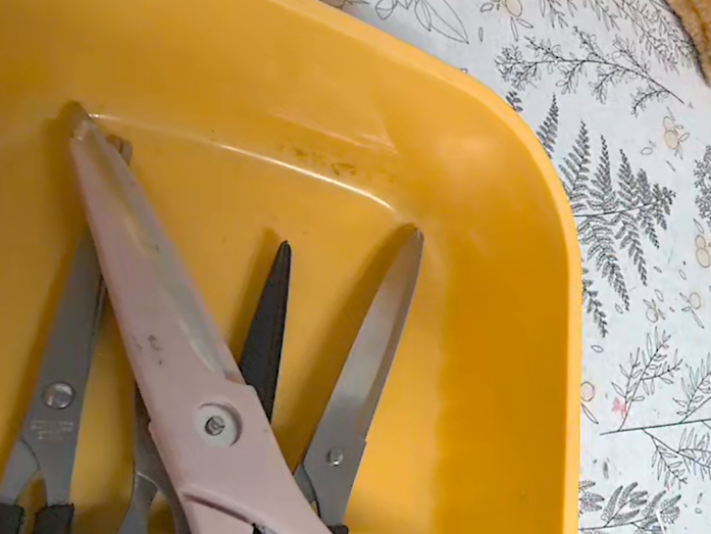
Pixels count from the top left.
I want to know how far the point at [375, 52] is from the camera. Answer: 189 millimetres
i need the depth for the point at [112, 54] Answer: 200 millimetres
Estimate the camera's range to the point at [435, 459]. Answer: 238 millimetres
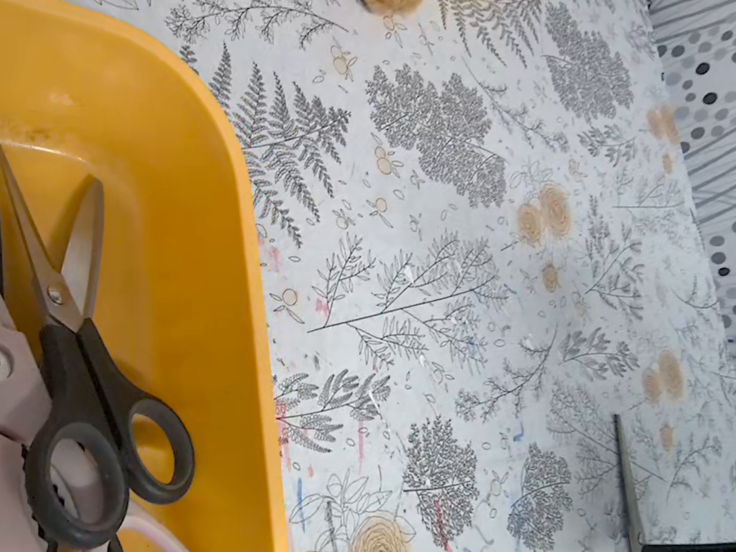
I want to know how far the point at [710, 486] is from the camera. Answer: 553 millimetres
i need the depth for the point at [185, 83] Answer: 175 millimetres
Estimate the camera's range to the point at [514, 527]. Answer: 353 millimetres
